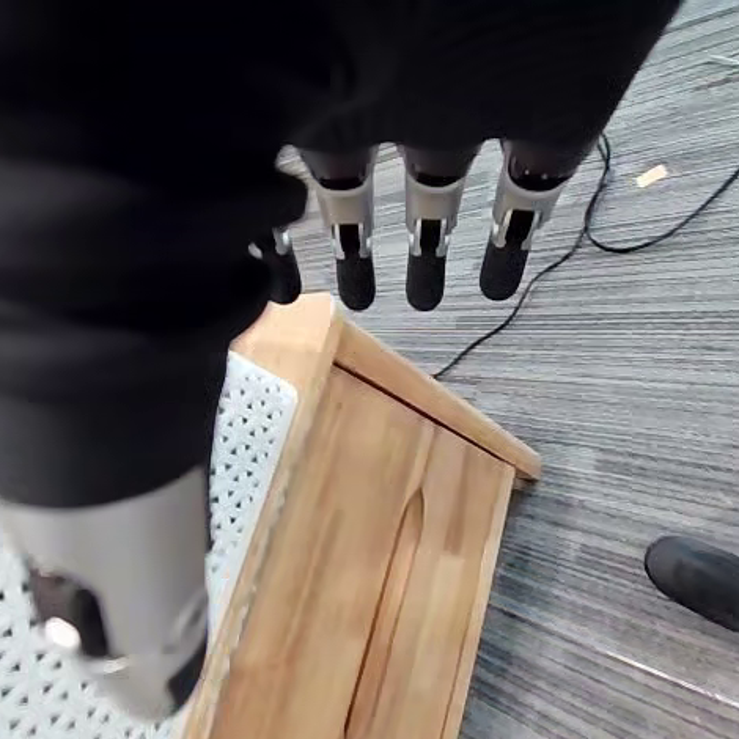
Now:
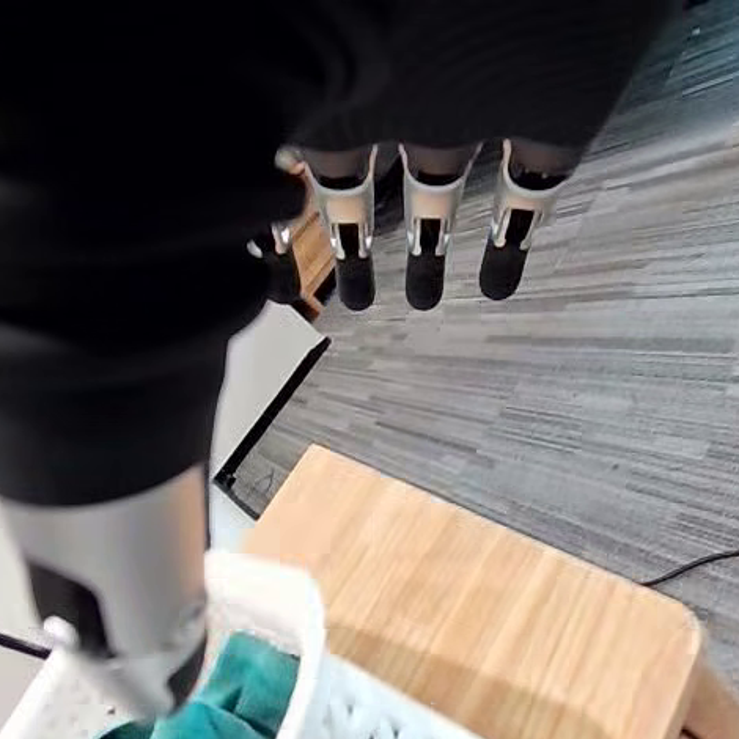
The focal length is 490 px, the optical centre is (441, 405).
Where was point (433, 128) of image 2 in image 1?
on the gripper
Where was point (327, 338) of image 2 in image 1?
hidden
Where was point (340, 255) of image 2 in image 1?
on the gripper
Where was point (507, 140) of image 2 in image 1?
on the gripper
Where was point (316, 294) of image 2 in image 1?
hidden
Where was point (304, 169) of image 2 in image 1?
on the gripper
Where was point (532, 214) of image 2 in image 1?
on the gripper
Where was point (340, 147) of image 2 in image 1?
on the gripper
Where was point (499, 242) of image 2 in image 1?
on the gripper
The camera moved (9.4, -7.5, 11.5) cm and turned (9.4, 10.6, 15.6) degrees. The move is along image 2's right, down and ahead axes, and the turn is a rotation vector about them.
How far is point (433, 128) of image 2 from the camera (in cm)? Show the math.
In image 1: it moves with the camera, so can't triangulate
Depth by eye ≈ 7.2 cm
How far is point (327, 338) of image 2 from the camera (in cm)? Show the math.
In image 1: hidden, so can't triangulate
Depth by eye ≈ 127.4 cm
